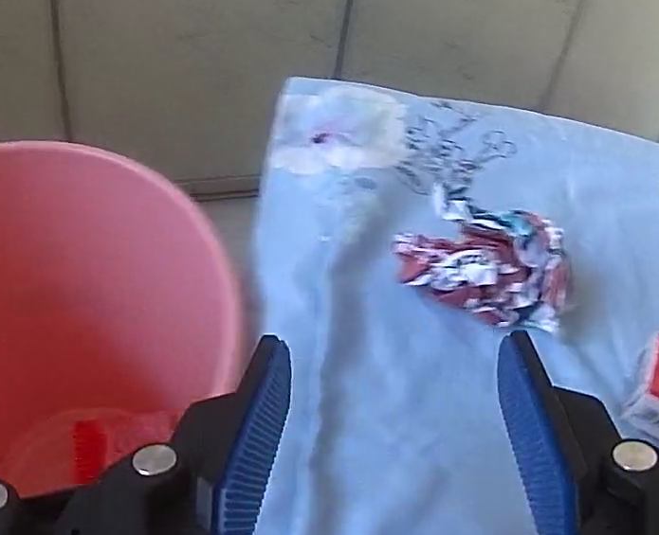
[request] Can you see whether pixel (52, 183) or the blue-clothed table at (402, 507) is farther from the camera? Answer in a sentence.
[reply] Comparing pixel (52, 183) with the blue-clothed table at (402, 507), the object at greater depth is pixel (52, 183).
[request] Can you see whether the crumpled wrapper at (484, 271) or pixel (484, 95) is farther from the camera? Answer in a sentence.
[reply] Comparing the crumpled wrapper at (484, 271) with pixel (484, 95), the object at greater depth is pixel (484, 95).
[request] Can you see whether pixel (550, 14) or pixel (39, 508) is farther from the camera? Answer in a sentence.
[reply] Comparing pixel (550, 14) with pixel (39, 508), the object at greater depth is pixel (550, 14).
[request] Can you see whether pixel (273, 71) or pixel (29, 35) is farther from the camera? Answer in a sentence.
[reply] Comparing pixel (273, 71) with pixel (29, 35), the object at greater depth is pixel (273, 71).
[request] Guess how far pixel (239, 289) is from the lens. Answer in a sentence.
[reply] Along the camera's viewing axis, pixel (239, 289) is 23.3 centimetres out.
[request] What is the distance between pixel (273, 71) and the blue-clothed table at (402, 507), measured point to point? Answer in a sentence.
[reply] The distance from pixel (273, 71) to the blue-clothed table at (402, 507) is 70.2 centimetres.
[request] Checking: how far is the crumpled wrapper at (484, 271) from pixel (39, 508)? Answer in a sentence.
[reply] The actual distance between the crumpled wrapper at (484, 271) and pixel (39, 508) is close to 17.7 centimetres.
